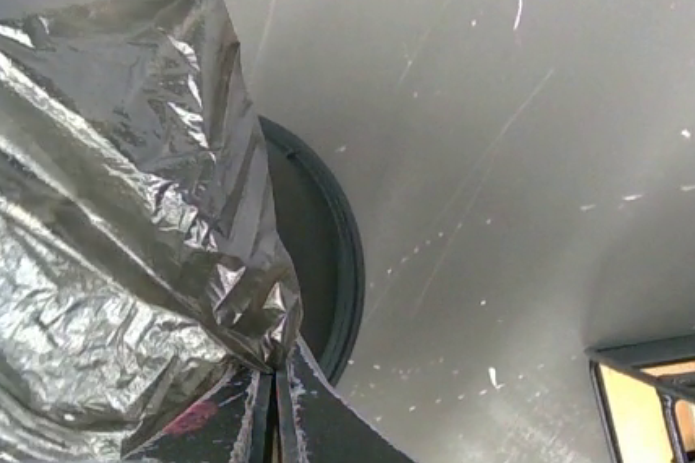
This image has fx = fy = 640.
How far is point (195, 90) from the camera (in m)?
0.16
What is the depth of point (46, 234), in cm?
15.4
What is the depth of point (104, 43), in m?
0.16
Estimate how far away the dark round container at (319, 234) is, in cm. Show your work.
True size ≈ 14.3 cm
Edges: (298, 136), (347, 361)
Size in pixels = √((347 − 298)² + (361 − 136)²) = 230 px
Distance from the camera = focal length × true size / size in pixels = 640 × 14.3 / 230 = 39.8 cm
